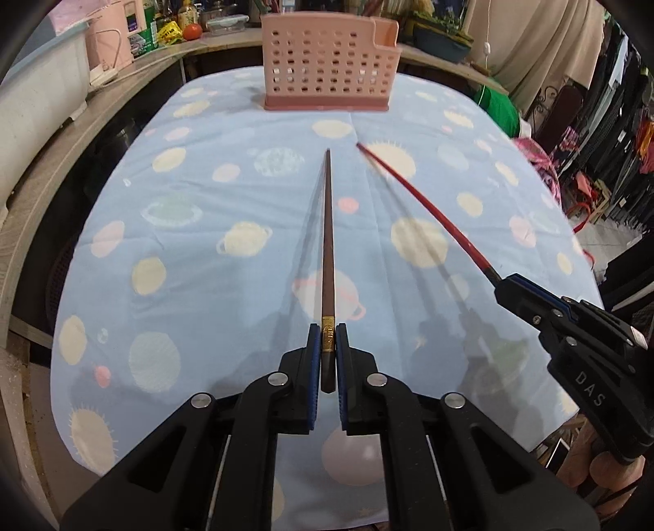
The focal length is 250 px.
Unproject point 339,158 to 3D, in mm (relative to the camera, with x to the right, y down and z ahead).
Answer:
(13, -113, 251)

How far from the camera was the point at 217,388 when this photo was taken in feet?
0.454

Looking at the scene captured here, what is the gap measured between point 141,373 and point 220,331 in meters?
0.074

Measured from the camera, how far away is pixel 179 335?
15.1cm

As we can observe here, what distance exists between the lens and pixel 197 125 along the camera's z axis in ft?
0.900

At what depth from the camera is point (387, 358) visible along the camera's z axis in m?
0.159

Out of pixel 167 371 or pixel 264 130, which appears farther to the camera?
pixel 264 130

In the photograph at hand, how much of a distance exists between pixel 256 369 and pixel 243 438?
0.336 feet

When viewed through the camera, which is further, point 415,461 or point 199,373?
point 199,373

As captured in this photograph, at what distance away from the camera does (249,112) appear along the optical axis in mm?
293

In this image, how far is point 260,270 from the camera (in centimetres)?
18.2

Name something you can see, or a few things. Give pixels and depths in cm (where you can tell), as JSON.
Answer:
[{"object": "pink utensil basket", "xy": [331, 61], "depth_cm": 24.3}, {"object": "brown chopstick", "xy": [327, 245]}]

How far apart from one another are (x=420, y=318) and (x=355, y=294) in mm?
52

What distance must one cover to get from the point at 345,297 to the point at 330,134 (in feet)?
0.663

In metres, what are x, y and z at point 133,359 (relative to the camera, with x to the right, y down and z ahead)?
(-0.145, 0.071, 0.136)

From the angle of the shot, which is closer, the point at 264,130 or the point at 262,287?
the point at 262,287

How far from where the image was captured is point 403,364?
15.7 centimetres

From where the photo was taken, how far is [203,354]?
0.485ft
